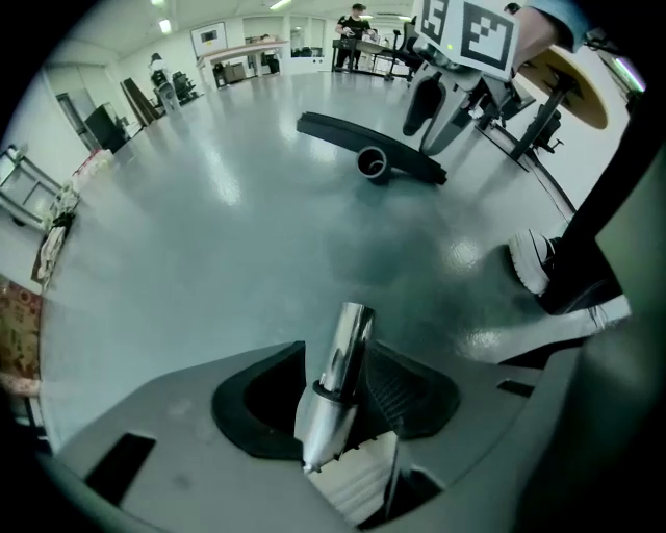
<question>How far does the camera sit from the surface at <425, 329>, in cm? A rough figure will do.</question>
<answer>17 centimeters.</answer>
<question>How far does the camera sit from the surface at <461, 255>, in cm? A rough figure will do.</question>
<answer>22 centimeters.</answer>
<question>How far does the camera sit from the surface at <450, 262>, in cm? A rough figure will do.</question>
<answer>21 centimeters.</answer>
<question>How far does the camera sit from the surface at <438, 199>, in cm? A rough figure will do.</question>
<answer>25 centimeters.</answer>
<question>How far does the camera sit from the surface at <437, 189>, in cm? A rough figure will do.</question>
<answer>26 centimeters.</answer>
